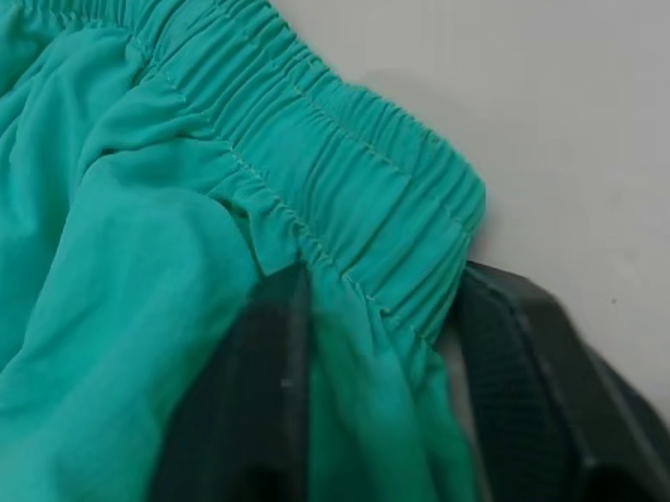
The 3D distance between the surface at x=429, y=221 and the gathered elastic waistband at x=290, y=101 comes to 3.8 centimetres.
The distance of the surface at x=276, y=192 from the surface at x=490, y=198 is about 3.8 centimetres.
The camera sees the surface at x=664, y=173 at a depth of 8.9 centimetres.
A string stretched from the surface at x=146, y=340 to the surface at x=507, y=207 would measure 6.3 centimetres.
